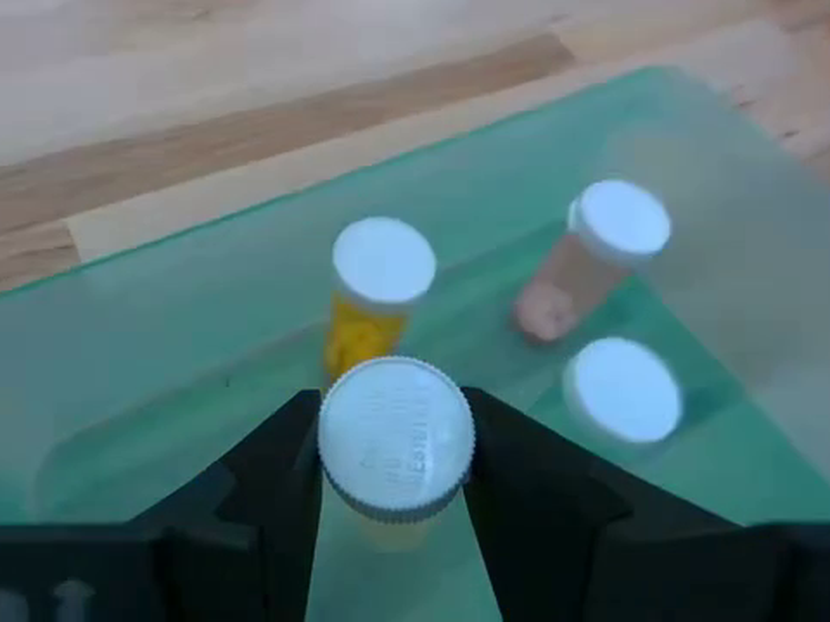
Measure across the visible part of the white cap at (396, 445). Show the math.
True size ≈ 2.7 cm
Opposite edges: (396, 356), (396, 520)
Apparent size = 520 - 356 = 164 px
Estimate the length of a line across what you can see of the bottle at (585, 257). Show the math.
True size ≈ 6.6 cm
Opposite edges: (517, 326), (649, 194)
Apparent size = √((649 - 517)² + (326 - 194)²) = 187 px
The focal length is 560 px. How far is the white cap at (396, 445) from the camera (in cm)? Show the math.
Distance = focal length × true size / apparent size = 560 × 2.7 / 164 = 9.2 cm
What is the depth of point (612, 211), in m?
0.166
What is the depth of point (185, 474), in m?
0.177
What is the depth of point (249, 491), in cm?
6.6
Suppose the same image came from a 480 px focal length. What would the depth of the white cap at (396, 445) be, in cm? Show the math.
Distance = focal length × true size / apparent size = 480 × 2.7 / 164 = 7.9 cm
